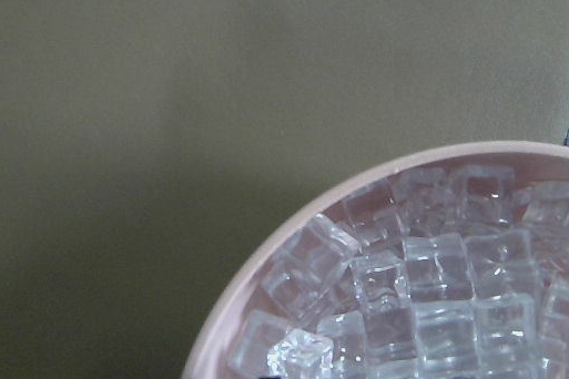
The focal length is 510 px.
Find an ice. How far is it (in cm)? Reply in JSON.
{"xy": [301, 358], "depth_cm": 18.9}
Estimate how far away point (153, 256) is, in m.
0.25
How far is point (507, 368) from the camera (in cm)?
19.9
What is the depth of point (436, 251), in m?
0.20
